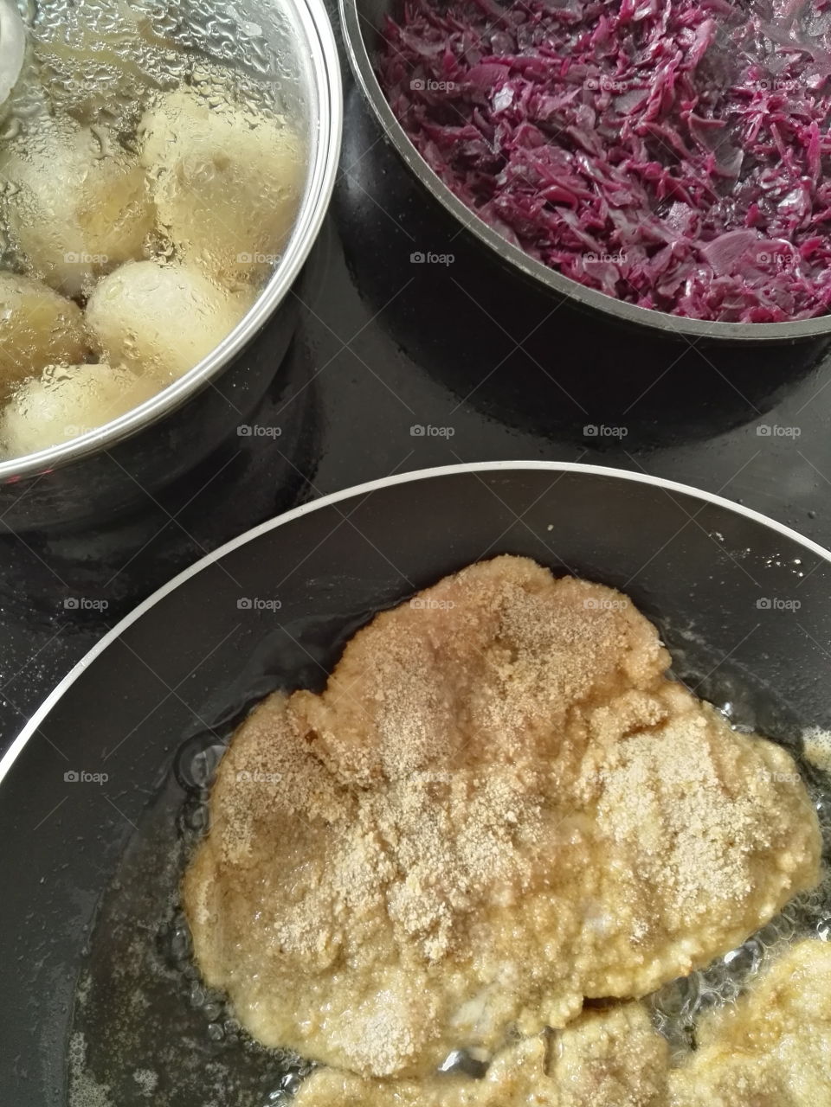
distance between the peeled potato at (222, 182) and pixel (26, 73) = 2.8 inches.
pixel (14, 592) to pixel (597, 189) straight line = 10.3 inches.
the peeled potato at (222, 182) depth value = 16.7 inches.
pixel (608, 744) distance to camera = 18.9 inches.
depth order pixel (26, 73) vs pixel (597, 189) - farther = Pixel (597, 189).
range to pixel (14, 592) = 19.3 inches.
